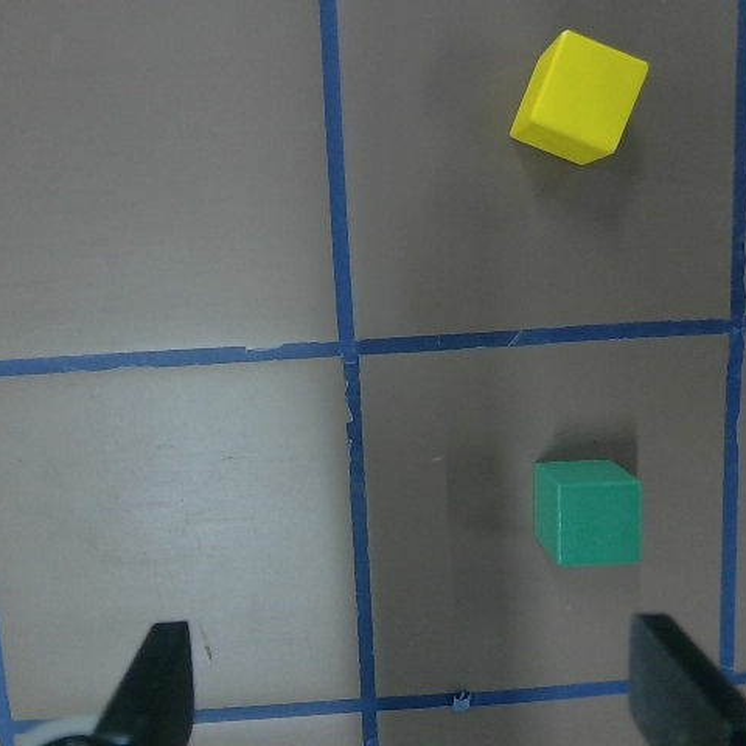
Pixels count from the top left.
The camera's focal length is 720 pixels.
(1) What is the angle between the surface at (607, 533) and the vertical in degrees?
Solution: 89 degrees
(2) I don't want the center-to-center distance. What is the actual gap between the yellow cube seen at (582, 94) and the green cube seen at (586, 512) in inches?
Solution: 6.9 inches
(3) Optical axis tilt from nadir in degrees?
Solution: 9 degrees
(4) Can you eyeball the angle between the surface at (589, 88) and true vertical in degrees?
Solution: 90 degrees
